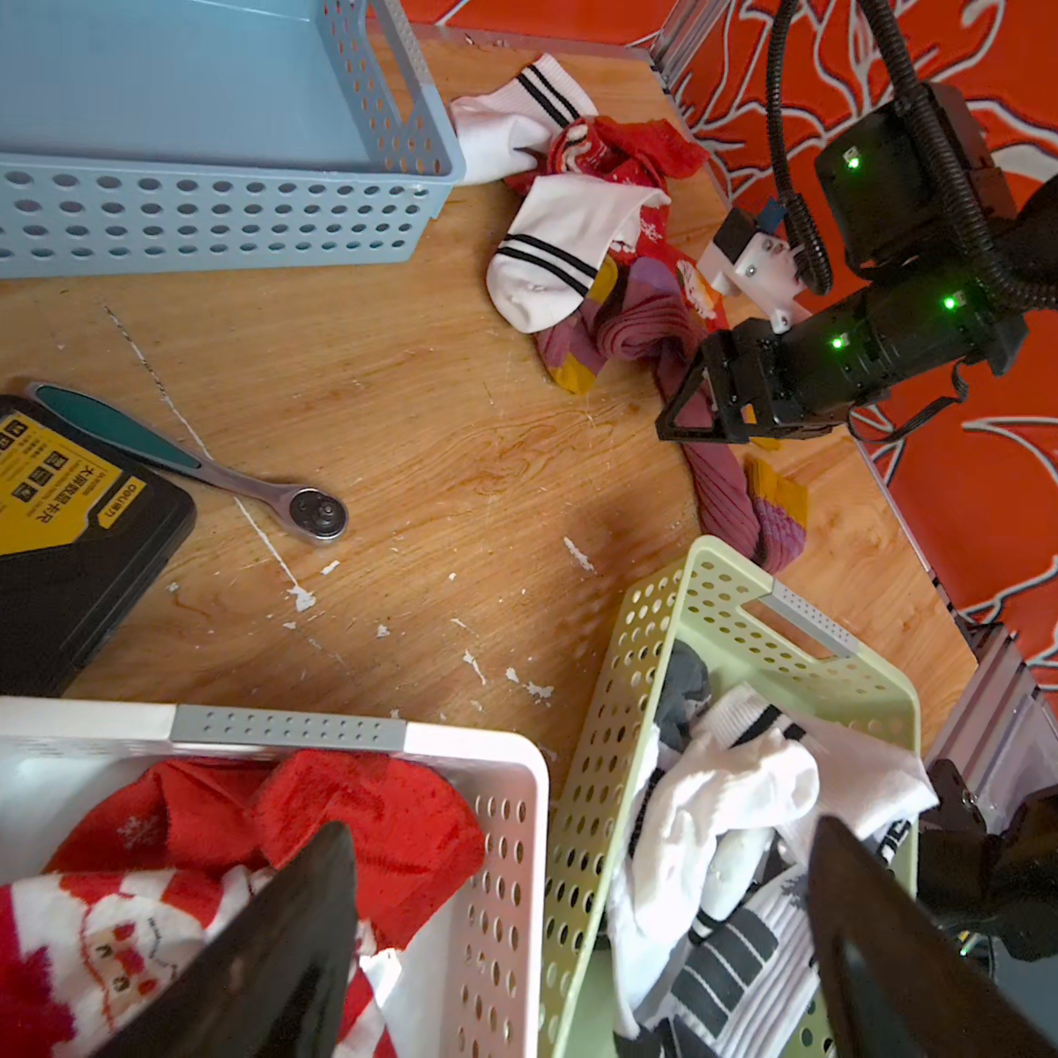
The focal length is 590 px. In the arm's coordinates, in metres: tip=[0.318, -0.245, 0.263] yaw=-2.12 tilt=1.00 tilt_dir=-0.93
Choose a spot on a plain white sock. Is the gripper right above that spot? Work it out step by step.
Plain white sock: pixel (876, 787)
Where the gripper would land: (328, 817)
Gap right in the picture ≈ 0.273 m
Gap up in the picture ≈ 0.012 m
Picture right, in the arm's axes = (cos(yaw), sin(yaw)) = (cos(-2.12), sin(-2.12)) = (-0.522, -0.853)
Picture up, in the arm's axes = (-sin(yaw), cos(yaw)) = (0.853, -0.522)
Move = gap right * picture right + gap up * picture up = 0.273 * (-0.522, -0.853) + 0.012 * (0.853, -0.522) = (-0.132, -0.239) m
New position = tip + move = (0.318, -0.245) + (-0.132, -0.239) = (0.186, -0.484) m
Distance to move = sqrt((-0.132)^2 + (-0.239)^2) = 0.273 m
Lined up (within 0.02 m)? 0.273 >= 0.02, so no
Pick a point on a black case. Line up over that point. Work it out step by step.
Black case: pixel (24, 629)
Where the gripper would land: (328, 817)
Gap right in the picture ≈ -0.129 m
Gap up in the picture ≈ 0.064 m
Picture right, in the arm's axes = (cos(yaw), sin(yaw)) = (cos(-2.12), sin(-2.12)) = (-0.522, -0.853)
Picture up, in the arm's axes = (-sin(yaw), cos(yaw)) = (0.853, -0.522)
Move = gap right * picture right + gap up * picture up = -0.129 * (-0.522, -0.853) + 0.064 * (0.853, -0.522) = (0.122, 0.077) m
New position = tip + move = (0.318, -0.245) + (0.122, 0.077) = (0.440, -0.168) m
Distance to move = sqrt(0.122^2 + 0.077^2) = 0.144 m
Lined up before the move (within 0.02 m)? 0.144 >= 0.02, so no
